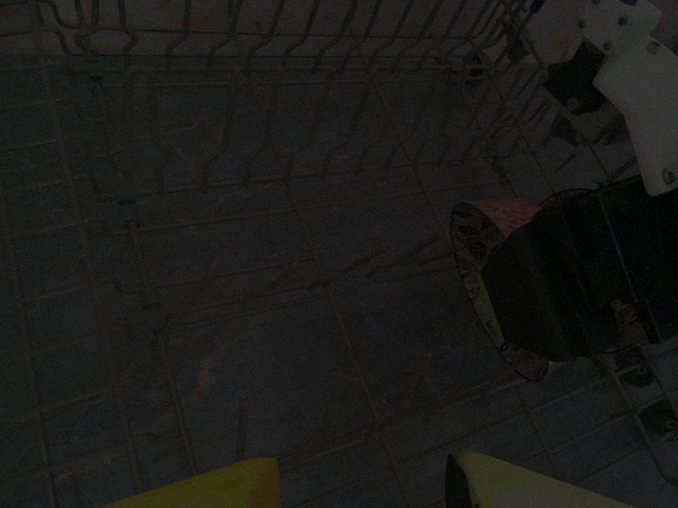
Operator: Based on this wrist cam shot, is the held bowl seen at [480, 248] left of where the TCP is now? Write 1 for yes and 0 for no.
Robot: 0
